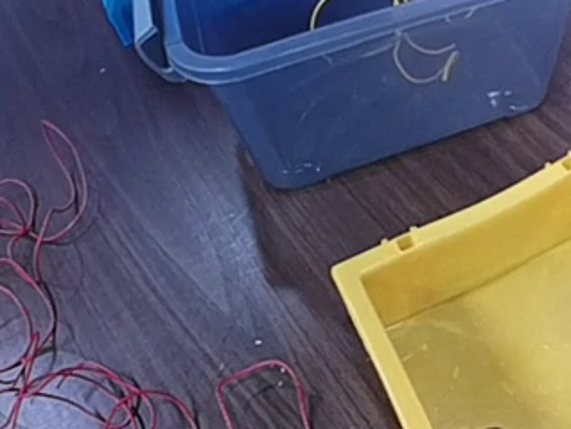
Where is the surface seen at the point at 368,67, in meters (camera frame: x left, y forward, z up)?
(-0.042, 0.298, 0.074)

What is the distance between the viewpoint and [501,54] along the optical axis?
1.042 ft

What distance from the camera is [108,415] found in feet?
1.092

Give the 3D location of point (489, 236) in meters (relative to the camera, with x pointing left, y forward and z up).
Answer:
(-0.096, 0.278, -0.011)

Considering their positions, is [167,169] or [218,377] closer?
[218,377]

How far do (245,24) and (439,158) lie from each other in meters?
0.172

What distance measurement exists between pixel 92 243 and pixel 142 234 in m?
0.037

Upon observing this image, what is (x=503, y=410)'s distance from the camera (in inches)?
11.33

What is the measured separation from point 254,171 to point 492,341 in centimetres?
18.8

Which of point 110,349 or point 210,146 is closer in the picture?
point 110,349

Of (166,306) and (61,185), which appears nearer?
(166,306)

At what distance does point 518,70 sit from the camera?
0.335 meters

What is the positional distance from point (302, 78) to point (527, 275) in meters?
0.164

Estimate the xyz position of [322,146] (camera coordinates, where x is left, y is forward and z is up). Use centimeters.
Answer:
(-2.1, 35.3, 4.0)

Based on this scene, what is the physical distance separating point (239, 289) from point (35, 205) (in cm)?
17.9

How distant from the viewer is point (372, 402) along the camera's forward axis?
12.11 inches

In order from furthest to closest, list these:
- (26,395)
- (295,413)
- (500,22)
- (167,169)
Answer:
(167,169) > (26,395) > (295,413) > (500,22)

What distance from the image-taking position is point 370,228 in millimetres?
361

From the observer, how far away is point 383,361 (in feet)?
0.785

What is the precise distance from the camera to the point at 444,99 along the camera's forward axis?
0.342m

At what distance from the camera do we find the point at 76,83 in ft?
1.610

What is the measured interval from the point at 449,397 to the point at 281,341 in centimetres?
9.7

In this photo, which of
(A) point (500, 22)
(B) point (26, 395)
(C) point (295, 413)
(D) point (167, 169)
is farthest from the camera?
(D) point (167, 169)
